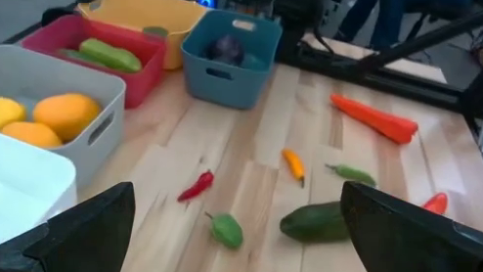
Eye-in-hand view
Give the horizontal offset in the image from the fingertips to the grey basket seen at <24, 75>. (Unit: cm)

Looks like 26.5 centimeters to the left.

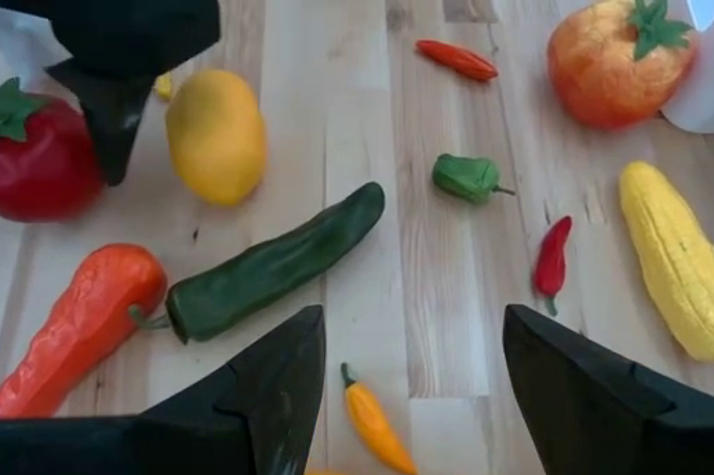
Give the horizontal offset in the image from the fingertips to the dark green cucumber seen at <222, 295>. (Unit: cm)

Looks like 8.6 centimeters to the left.

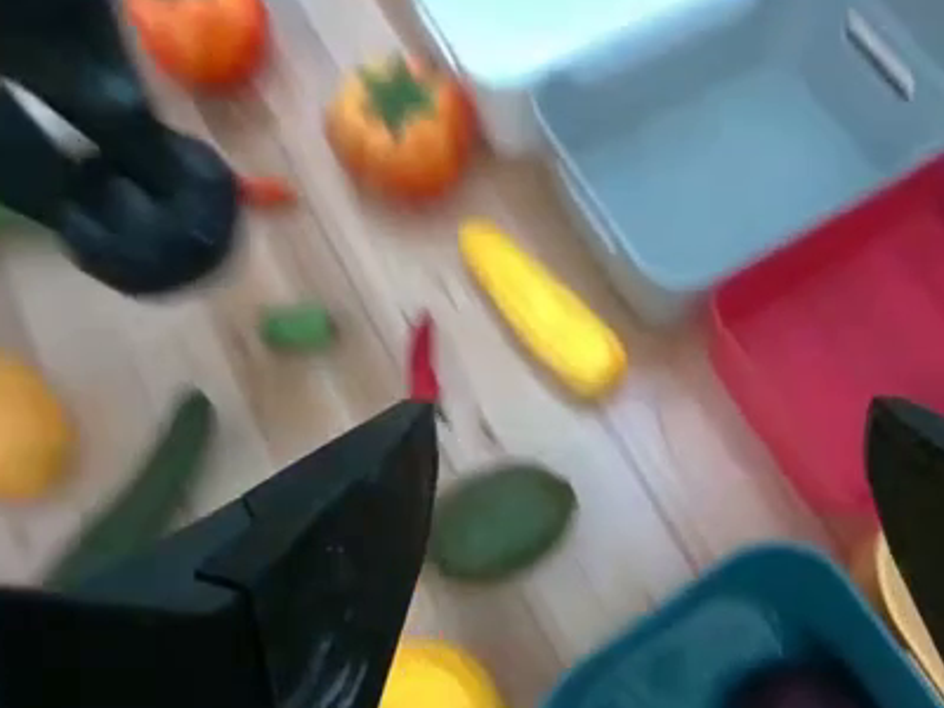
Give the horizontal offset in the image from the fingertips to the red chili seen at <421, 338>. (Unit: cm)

Looks like 9.7 centimeters to the left.

